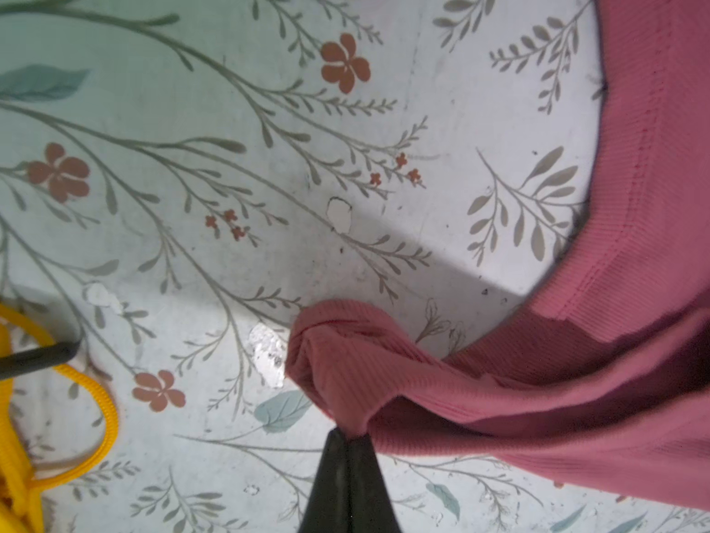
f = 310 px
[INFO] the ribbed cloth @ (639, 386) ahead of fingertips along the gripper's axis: 3.9 cm
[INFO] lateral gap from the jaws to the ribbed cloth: 13.2 cm right
